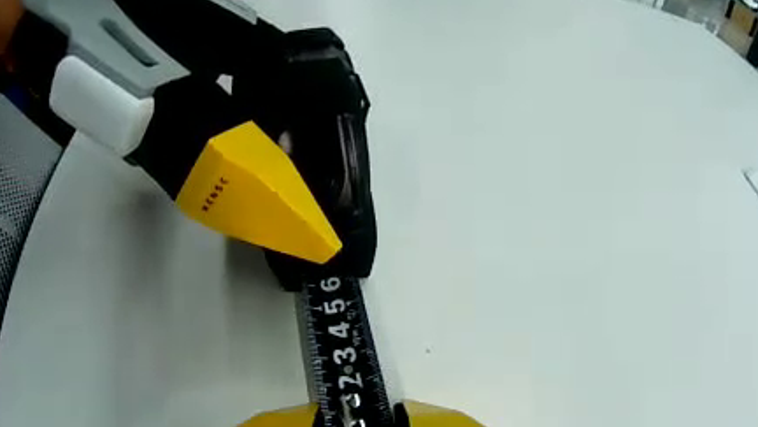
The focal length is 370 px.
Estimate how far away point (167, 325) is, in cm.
14.7
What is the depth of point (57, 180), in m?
0.22
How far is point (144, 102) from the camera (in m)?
0.08
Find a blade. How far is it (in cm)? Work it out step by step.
Position in the image: (339, 345)
Edge pixels: (310, 368), (377, 352)
Size in the image = sqrt((377 - 310)**2 + (368 - 352)**2) = 69 px
Actual size ~ 2.3 cm
Distance = focal length * actual size / size in the image = 370 * 2.3 / 69 = 12.3 cm
